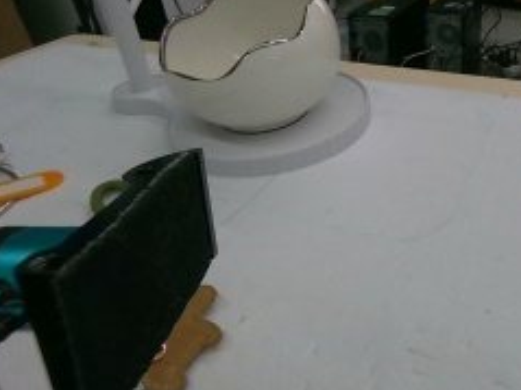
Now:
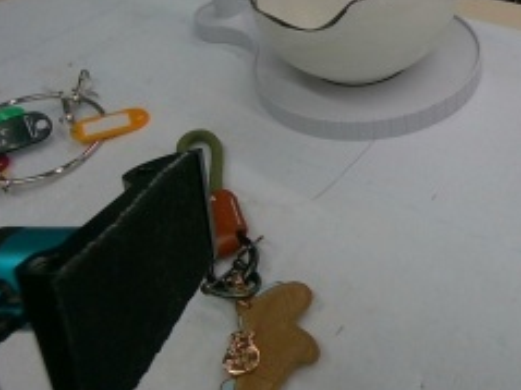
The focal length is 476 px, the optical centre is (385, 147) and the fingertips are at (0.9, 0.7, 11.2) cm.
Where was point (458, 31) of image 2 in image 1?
[349, 86]
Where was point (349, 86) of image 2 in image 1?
[253, 133]
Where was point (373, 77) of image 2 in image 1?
[273, 122]
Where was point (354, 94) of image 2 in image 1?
[257, 139]
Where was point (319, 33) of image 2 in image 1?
[219, 83]
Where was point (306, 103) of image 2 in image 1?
[214, 150]
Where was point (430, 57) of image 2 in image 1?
[323, 105]
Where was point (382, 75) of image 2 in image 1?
[280, 120]
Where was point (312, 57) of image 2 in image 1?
[217, 108]
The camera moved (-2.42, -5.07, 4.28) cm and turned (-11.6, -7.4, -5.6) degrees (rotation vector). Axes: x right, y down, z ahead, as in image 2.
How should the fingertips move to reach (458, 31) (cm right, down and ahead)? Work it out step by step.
In image 1: (349, 86)
Lens distortion: small
Without the rotation = (349, 86) rotated by (11.6, 7.4, 5.6) degrees = (422, -16)
Disparity in y = -16 - 31 = -47 px
Pixels from centre = -16 - 147 = -163 px
Depth = (focal length * move down - pixels from centre * move ahead) / disparity = (476 * (-5.07) - (-163) * 4.28) / (-47) = (-2413.32 - (-697.64)) / (-47) = -1715.68 / (-47) = 36.5 cm
Right of the camera = (x - centre x) * depth / focal length = (458 - 385) * 36.5 / 476 = 5.6 cm
Down from the camera = (y - centre y) * depth / focal length = (31 - 147) * 36.5 / 476 = -8.9 cm
Offset = (right, down, depth) - fingertips = (5.6, -8.9, 36.5) - (0.9, 0.7, 11.2) = (4.7, -9.6, 25.3) cm
Would the fingertips close on that exact spot? no
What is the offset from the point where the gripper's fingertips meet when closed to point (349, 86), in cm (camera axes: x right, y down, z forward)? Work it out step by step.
In image 1: (253, 133)
Lens distortion: small
Without the rotation = (253, 133) rotated by (11.6, 7.4, 5.6) degrees = (321, 26)
Disparity in y = 26 - 86 = -60 px
Pixels from centre = 26 - 147 = -121 px
Depth = (focal length * move down - pixels from centre * move ahead) / disparity = (476 * (-5.07) - (-121) * 4.28) / (-60) = (-2413.32 - (-517.88)) / (-60) = -1895.44 / (-60) = 31.6 cm
Right of the camera = (x - centre x) * depth / focal length = (349 - 385) * 31.6 / 476 = -2.4 cm
Down from the camera = (y - centre y) * depth / focal length = (86 - 147) * 31.6 / 476 = -4.0 cm
Offset = (right, down, depth) - fingertips = (-2.4, -4.0, 31.6) - (0.9, 0.7, 11.2) = (-3.3, -4.7, 20.4) cm
Would the fingertips close on that exact spot? no
